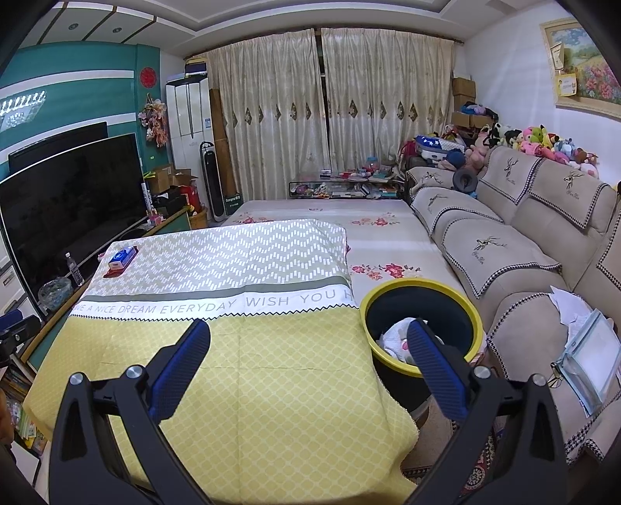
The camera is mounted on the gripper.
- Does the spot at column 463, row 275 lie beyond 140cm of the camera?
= Nope.
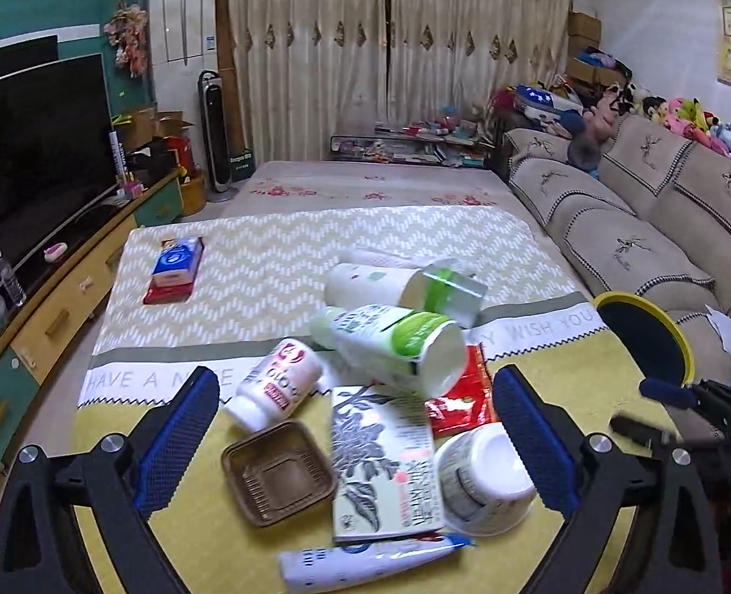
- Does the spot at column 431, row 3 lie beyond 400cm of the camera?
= Nope.
